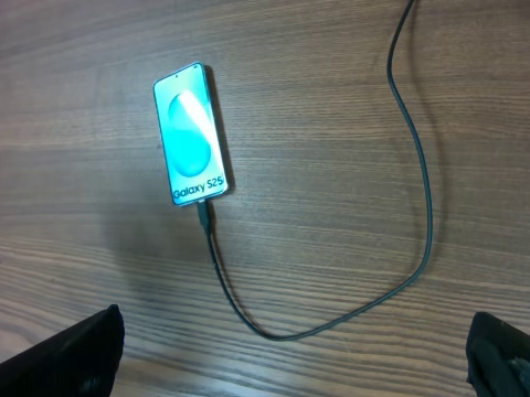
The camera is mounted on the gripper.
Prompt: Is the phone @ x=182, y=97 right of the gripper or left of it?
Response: left

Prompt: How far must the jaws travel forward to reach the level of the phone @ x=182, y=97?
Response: 32.2cm

